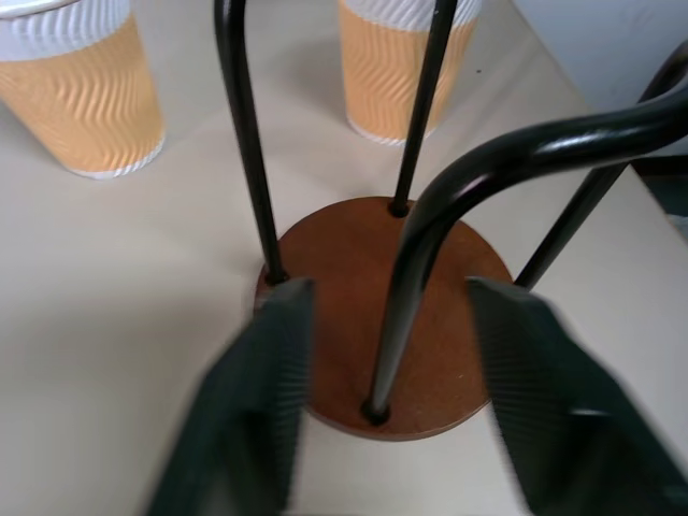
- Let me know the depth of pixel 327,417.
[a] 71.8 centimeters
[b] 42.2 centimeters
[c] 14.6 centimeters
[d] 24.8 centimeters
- c
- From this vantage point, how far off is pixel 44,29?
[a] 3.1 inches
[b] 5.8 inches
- b
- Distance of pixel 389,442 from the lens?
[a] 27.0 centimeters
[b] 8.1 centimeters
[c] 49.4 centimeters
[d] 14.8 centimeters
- d
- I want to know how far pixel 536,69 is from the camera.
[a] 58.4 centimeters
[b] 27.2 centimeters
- b
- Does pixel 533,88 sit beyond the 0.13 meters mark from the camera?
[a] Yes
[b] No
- a
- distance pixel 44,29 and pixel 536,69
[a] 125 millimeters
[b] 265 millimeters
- b
